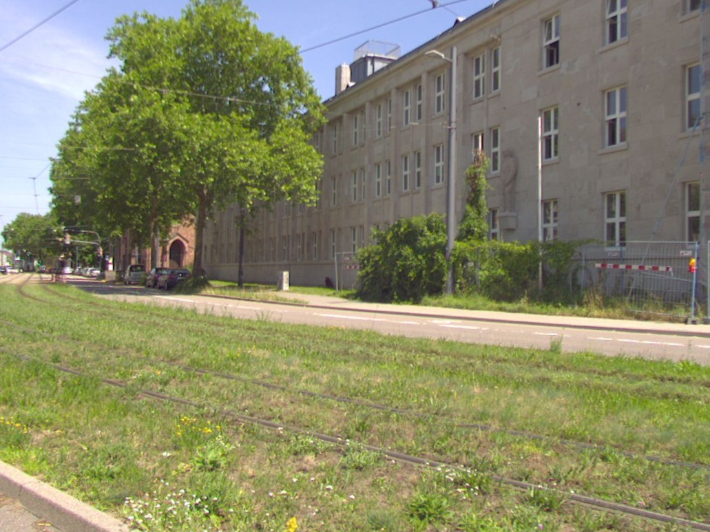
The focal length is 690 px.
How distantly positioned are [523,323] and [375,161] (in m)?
23.6

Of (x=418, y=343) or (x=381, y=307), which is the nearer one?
(x=418, y=343)

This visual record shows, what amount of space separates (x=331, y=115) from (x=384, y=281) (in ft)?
70.8

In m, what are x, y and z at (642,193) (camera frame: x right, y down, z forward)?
(9.28, -2.30, 22.56)

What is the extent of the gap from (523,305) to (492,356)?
10.3 meters

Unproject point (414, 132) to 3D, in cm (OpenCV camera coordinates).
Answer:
(316, -691, 3639)

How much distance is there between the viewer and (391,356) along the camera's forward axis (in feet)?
35.7

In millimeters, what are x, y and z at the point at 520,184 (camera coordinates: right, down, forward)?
(6692, -3211, 27979)

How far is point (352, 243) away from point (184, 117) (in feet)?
47.1

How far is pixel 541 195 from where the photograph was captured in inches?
1056

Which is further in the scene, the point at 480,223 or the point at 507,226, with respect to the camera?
the point at 507,226

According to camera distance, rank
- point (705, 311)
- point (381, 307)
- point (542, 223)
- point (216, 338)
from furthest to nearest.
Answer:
1. point (542, 223)
2. point (381, 307)
3. point (705, 311)
4. point (216, 338)

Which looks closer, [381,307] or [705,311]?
[705,311]

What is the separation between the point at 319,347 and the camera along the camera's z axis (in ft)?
37.7

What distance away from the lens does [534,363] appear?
1079 centimetres

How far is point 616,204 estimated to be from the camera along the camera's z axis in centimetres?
2533

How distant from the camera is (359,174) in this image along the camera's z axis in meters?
42.6

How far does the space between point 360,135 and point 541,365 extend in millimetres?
33477

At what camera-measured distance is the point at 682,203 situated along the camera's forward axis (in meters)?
21.2

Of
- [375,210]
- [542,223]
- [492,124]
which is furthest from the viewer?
[375,210]

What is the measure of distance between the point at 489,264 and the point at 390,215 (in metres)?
13.4

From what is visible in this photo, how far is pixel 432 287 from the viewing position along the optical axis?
24747mm

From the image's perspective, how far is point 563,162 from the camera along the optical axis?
25.7 m
